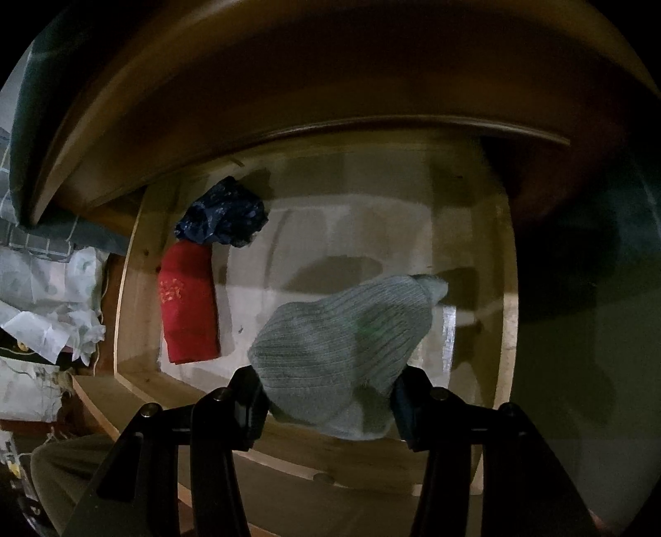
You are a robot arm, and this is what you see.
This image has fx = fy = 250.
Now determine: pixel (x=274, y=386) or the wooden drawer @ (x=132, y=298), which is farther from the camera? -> the wooden drawer @ (x=132, y=298)
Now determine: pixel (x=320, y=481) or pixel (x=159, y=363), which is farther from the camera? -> pixel (x=159, y=363)
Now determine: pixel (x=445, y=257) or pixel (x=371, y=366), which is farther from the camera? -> pixel (x=445, y=257)
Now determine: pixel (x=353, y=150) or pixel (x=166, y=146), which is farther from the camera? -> pixel (x=353, y=150)
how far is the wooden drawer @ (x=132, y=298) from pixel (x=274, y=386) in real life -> 260 mm
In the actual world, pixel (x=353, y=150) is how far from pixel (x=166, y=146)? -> 198 mm
